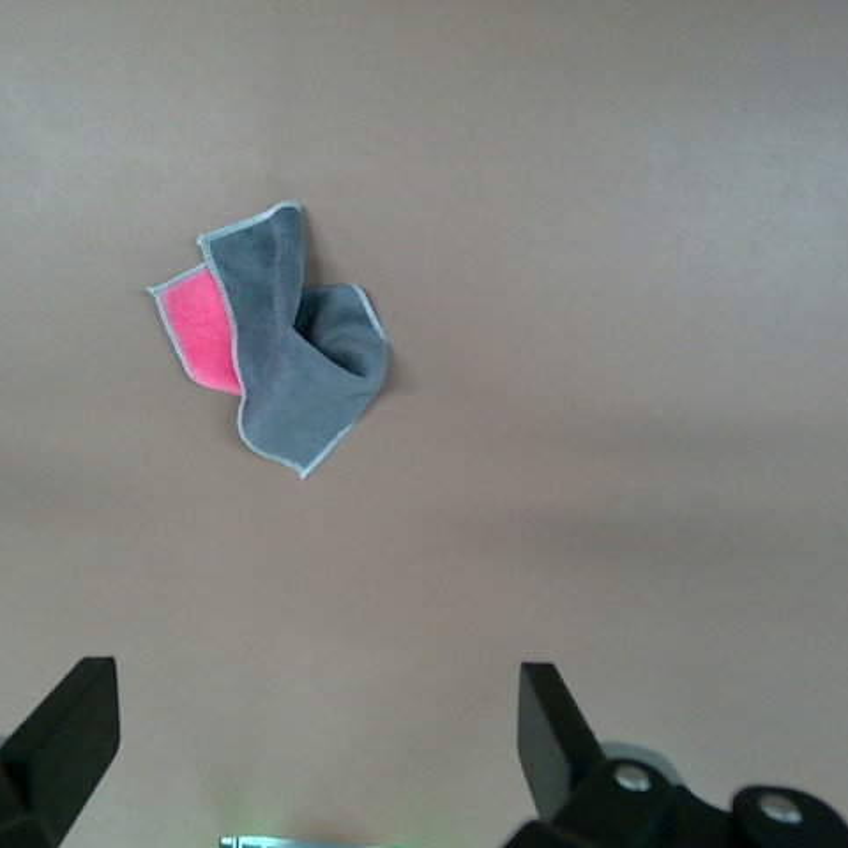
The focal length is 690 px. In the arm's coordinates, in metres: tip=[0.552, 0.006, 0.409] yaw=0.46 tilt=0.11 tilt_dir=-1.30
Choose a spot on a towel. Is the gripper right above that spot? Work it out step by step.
Towel: pixel (301, 352)
Where the gripper would land: (362, 391)
Offset right in the image ≈ -0.047 m
Offset up in the image ≈ 0.033 m
Image right, in the arm's axes = (cos(yaw), sin(yaw)) = (cos(0.46), sin(0.46)) = (0.896, 0.444)
Image up, in the arm's axes = (-sin(yaw), cos(yaw)) = (-0.444, 0.896)
Move = offset right · image right + offset up · image up = -0.047 · (0.896, 0.444) + 0.033 · (-0.444, 0.896) = (-0.057, 0.009) m
Target = tip + move = (0.552, 0.006) + (-0.057, 0.009) = (0.495, 0.015) m
Distance to move = √((-0.057)² + 0.009²) = 0.058 m
Lined up (within 0.02 m)? 0.058 ≥ 0.02, so no
